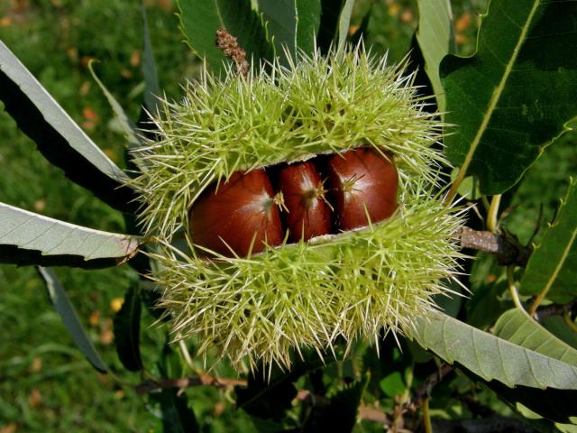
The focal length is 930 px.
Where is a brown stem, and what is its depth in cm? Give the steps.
Pixel: (496, 246)
Endpoints: (459, 233), (528, 257)
Span in pixels = sqrt((528 - 459)^2 + (257 - 233)^2) = 73 px
Physical span: about 2.4 cm
Depth = focal length * physical span / span in pixels = 930 * 2.4 / 73 = 30.6 cm
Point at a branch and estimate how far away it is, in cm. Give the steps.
Pixel: (187, 383)
Endpoints: (134, 387), (245, 381)
Span in pixels = sqrt((245 - 134)^2 + (387 - 381)^2) = 111 px
Physical span: about 4.3 cm
Depth = focal length * physical span / span in pixels = 930 * 4.3 / 111 = 36.0 cm
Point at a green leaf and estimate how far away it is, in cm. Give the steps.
Pixel: (556, 256)
Endpoints: (546, 297), (575, 181)
Span in pixels = sqrt((575 - 546)^2 + (297 - 181)^2) = 120 px
Physical span: about 3.9 cm
Depth = focal length * physical span / span in pixels = 930 * 3.9 / 120 = 30.2 cm
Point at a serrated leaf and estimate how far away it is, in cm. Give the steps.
Pixel: (70, 318)
Endpoints: (40, 266), (101, 372)
Span in pixels = sqrt((101 - 40)^2 + (372 - 266)^2) = 122 px
Physical span: about 4.8 cm
Depth = focal length * physical span / span in pixels = 930 * 4.8 / 122 = 36.6 cm
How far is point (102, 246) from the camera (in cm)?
27.9
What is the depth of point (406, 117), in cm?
27.3
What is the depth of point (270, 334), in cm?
26.4
